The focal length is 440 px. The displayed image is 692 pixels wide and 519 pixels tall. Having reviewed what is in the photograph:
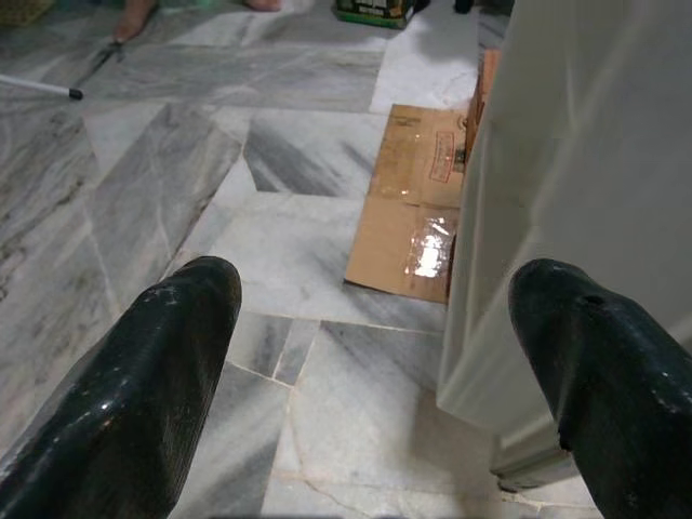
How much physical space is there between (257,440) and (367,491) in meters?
0.202

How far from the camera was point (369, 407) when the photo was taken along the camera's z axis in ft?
2.529

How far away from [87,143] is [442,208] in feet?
3.206

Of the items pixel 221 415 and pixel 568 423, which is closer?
pixel 568 423

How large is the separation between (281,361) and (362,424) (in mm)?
191

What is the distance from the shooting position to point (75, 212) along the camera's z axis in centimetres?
105.7

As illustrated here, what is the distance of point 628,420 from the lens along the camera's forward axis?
0.202 ft

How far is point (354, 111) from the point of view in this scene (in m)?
1.214

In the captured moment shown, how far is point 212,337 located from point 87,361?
26 mm

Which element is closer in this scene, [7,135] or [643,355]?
[643,355]

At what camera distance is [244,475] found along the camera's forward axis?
72.1 cm

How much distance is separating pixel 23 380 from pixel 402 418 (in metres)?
0.726

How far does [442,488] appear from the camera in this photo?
693 mm

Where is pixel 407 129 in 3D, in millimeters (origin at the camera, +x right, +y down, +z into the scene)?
(152, -340, 1162)

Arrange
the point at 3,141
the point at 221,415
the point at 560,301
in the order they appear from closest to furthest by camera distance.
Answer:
the point at 560,301, the point at 221,415, the point at 3,141

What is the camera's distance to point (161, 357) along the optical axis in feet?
0.204

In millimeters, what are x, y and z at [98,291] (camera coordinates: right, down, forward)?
(-540, 74, 933)

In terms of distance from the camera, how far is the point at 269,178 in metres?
1.086

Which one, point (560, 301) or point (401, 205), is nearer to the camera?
point (560, 301)

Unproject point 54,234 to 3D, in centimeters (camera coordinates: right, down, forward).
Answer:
(-69.7, -5.4, 102.4)

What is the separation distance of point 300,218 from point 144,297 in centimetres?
94.7

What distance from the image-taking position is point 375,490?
69.8cm

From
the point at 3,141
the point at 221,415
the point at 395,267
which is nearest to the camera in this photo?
the point at 221,415
